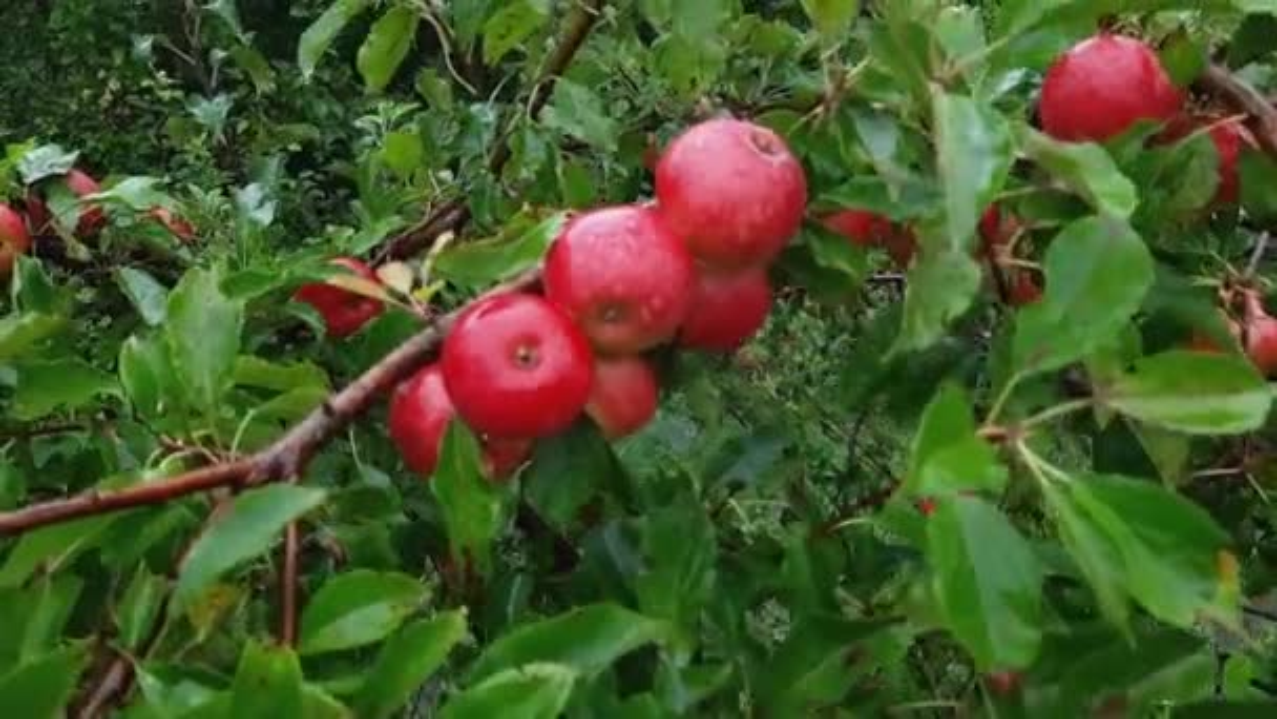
(1) Report the depth value at the apple cluster located at (603, 301). (in metres)
Solution: It's 1.29 metres away.
(2) Report the depth value at the green leaf located at (572, 640). (in metres)
Solution: It's 1.24 metres away.
(3) Report the depth value at the bright red apple high on branch located at (620, 278). (in metres)
Solution: It's 1.27 metres away.
